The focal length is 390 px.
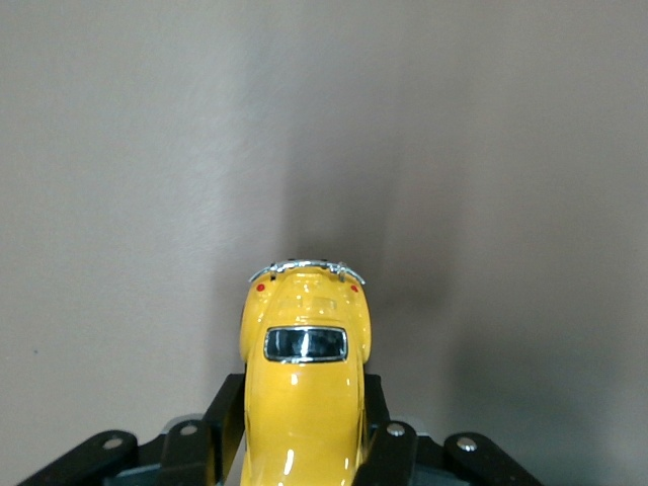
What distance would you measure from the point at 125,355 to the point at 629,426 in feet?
0.936

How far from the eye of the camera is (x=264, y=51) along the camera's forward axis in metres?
0.188

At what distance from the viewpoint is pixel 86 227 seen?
0.193 m

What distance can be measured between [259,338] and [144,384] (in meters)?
0.119

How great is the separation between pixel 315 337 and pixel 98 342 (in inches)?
5.52

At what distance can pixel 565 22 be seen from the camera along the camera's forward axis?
0.642 feet

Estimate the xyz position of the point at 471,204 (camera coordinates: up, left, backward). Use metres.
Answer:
(0.023, -0.075, -0.205)

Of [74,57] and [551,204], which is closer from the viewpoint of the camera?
[74,57]

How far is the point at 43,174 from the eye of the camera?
0.188 metres

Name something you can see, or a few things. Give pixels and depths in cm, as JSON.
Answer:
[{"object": "car", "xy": [305, 385], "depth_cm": 11.7}]

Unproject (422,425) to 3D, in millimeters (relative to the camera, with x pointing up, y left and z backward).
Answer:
(-92, -49, -202)

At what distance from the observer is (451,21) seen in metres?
0.192

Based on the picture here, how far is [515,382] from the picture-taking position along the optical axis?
21.9cm

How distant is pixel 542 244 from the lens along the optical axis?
8.25 inches

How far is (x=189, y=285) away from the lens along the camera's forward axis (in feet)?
0.657

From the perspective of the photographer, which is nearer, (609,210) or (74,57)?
(74,57)
